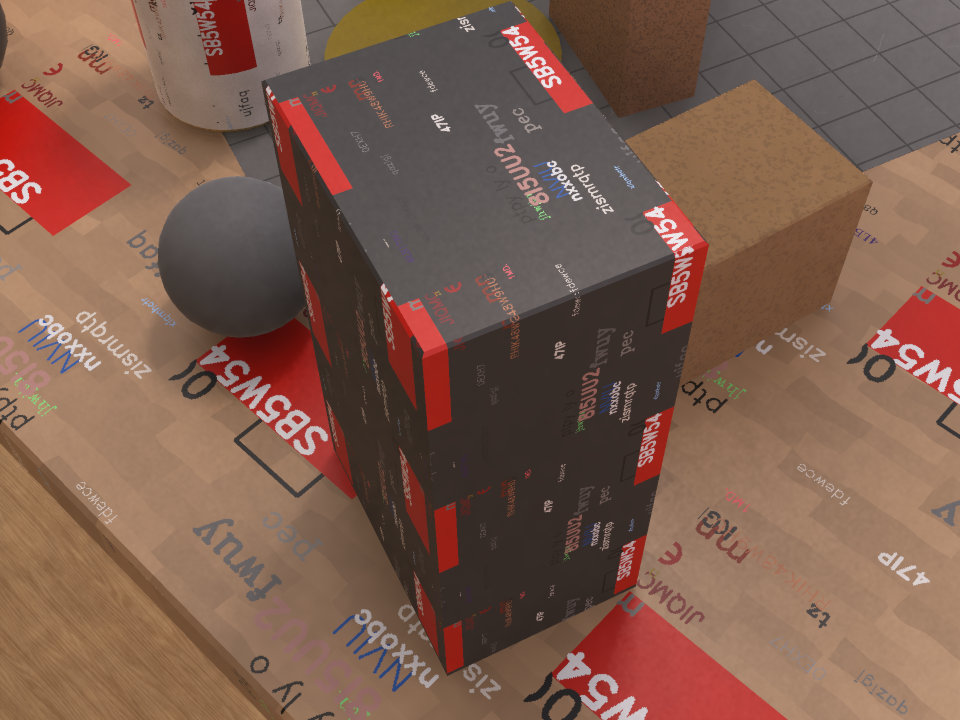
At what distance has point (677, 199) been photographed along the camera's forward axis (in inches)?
15.66

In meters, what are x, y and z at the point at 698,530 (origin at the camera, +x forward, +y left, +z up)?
(0.399, -0.071, -0.056)

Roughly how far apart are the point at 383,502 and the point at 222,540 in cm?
7.1

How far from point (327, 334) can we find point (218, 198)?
0.099 metres

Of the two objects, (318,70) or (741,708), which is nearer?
(318,70)

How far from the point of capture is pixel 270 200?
0.415 metres

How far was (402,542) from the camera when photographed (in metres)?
0.353

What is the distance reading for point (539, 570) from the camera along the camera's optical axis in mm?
342

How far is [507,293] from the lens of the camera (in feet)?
0.812

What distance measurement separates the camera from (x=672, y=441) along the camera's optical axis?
16.52 inches

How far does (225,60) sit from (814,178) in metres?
0.230

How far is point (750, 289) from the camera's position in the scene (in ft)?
1.340

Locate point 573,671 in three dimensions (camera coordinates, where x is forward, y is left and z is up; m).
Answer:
(0.371, -0.028, -0.095)

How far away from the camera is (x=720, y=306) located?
40.5 centimetres

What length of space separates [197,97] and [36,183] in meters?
0.074

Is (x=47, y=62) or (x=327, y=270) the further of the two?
(x=47, y=62)
